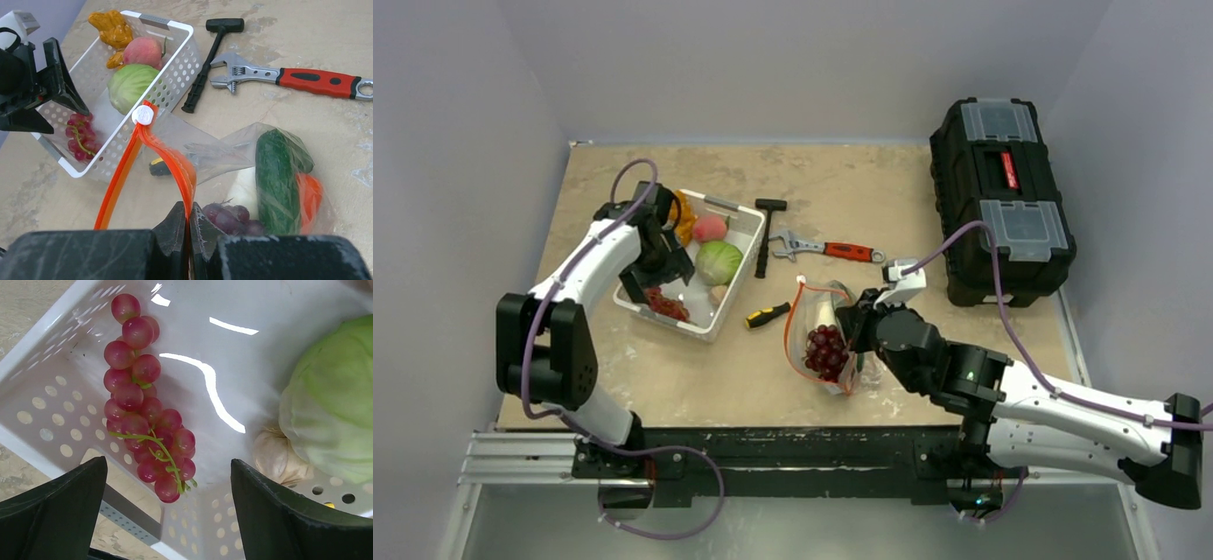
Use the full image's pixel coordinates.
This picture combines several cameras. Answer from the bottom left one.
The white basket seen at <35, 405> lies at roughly 15 cm from the camera.
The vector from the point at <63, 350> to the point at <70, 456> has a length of 8 cm.
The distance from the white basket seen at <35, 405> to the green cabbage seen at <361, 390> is 18 cm.
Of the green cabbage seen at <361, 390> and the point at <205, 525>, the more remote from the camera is the point at <205, 525>.
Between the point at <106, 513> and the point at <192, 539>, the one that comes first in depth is the point at <106, 513>.
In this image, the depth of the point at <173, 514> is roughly 21 cm.
